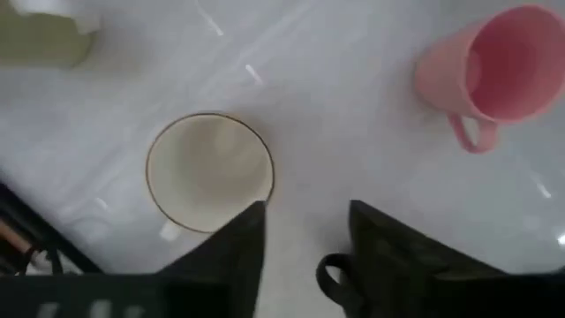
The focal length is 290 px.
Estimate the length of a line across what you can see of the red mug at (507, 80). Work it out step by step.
True size ≈ 9.0 cm
Edge pixels: (469, 26), (533, 116)
Apparent size = √((533 - 469)² + (116 - 26)²) = 110 px
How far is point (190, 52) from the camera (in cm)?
29.7
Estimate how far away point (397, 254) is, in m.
0.07
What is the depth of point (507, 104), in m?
0.26
